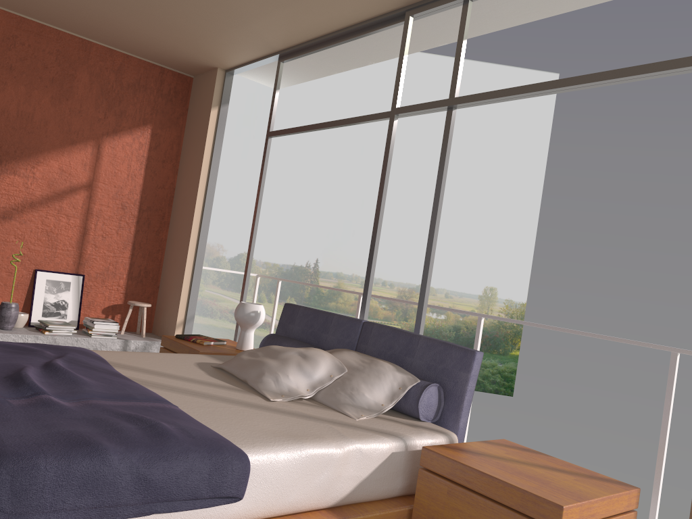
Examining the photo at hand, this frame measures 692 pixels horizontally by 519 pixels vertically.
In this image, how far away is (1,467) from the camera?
1.54m

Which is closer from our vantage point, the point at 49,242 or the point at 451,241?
the point at 49,242

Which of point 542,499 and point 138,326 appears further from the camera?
point 138,326

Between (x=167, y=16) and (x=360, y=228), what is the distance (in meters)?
18.2

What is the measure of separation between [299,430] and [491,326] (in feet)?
70.9

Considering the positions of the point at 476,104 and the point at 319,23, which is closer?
the point at 476,104

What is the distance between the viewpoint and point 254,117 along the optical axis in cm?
2328

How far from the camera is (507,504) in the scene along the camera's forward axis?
2.09 m

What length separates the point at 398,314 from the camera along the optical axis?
23081mm

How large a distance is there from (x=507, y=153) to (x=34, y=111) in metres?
20.1

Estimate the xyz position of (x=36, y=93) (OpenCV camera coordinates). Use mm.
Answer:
(-2946, -1581, 5710)

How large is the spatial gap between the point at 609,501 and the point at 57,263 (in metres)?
5.43

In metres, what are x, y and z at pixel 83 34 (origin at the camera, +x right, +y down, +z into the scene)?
(-2.57, -2.20, 5.86)

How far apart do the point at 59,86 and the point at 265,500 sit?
518 cm

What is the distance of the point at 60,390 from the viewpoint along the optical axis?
7.48 ft

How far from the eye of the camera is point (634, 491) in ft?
7.43

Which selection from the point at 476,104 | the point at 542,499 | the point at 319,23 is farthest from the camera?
the point at 319,23

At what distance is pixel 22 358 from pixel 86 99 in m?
4.01

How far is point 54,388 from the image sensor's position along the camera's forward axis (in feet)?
7.53

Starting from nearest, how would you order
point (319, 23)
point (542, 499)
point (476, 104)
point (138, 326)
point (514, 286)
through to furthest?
1. point (542, 499)
2. point (476, 104)
3. point (319, 23)
4. point (138, 326)
5. point (514, 286)

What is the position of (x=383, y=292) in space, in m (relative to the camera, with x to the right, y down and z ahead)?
(1.45, 1.26, 23.11)

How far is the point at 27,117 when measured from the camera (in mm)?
5672

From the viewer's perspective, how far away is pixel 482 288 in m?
23.1
